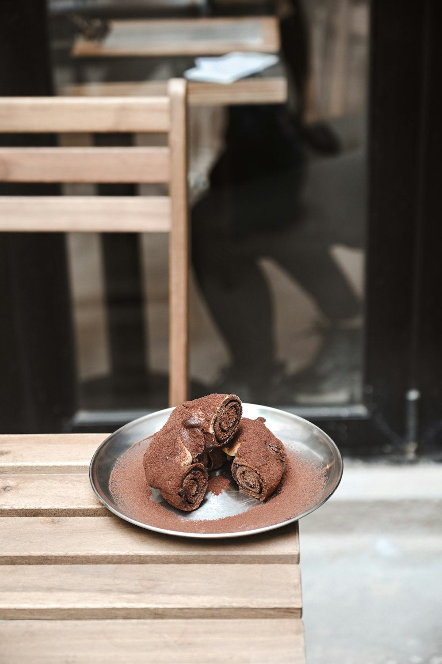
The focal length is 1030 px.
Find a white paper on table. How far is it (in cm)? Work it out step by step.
Location: (229, 67)
Endpoints: (184, 74), (278, 58)
Span in pixels = sqrt((278 - 184)^2 + (74 - 58)^2) = 95 px
True span ≈ 16.9 cm
Depth = focal length * true span / span in pixels = 1030 * 16.9 / 95 = 183.2 cm
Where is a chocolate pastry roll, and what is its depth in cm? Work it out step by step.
Location: (176, 467)
Endpoints: (165, 425), (189, 511)
Span in pixels = sqrt((189 - 165)^2 + (511 - 425)^2) = 89 px
True span ≈ 7.8 cm
Depth = focal length * true span / span in pixels = 1030 * 7.8 / 89 = 90.3 cm
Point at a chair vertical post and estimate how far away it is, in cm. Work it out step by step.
Location: (179, 245)
Endpoints: (179, 81), (179, 402)
Span in pixels = 402 - 81 = 321 px
True span ≈ 42.7 cm
Depth = focal length * true span / span in pixels = 1030 * 42.7 / 321 = 137.0 cm
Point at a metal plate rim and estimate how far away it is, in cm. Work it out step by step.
Location: (215, 535)
Endpoints: (93, 489), (340, 477)
Span in pixels = sqrt((340 - 93)^2 + (489 - 477)^2) = 247 px
True span ≈ 20.6 cm
Depth = focal length * true span / span in pixels = 1030 * 20.6 / 247 = 85.9 cm
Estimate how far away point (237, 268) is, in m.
1.961
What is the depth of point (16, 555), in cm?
87.1
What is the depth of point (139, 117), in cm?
134.5
